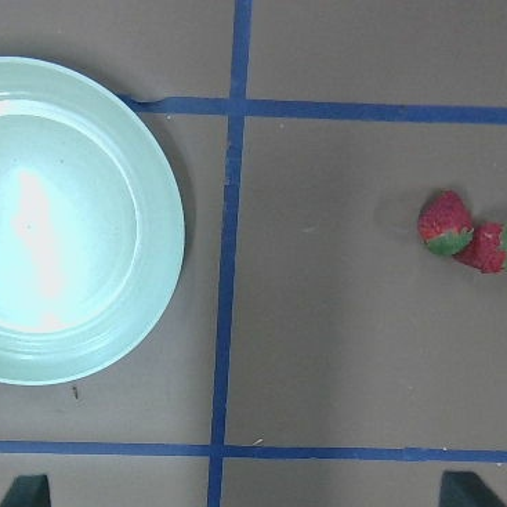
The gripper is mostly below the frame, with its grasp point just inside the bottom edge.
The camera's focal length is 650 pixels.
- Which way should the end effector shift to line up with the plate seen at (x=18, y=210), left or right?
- left
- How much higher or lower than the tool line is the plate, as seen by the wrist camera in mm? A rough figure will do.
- up by 61 mm
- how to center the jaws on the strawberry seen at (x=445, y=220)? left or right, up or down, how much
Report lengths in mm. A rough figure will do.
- right by 132 mm, then up by 55 mm
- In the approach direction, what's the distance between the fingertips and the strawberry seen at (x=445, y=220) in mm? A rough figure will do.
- ~249 mm
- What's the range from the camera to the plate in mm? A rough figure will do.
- ~401 mm
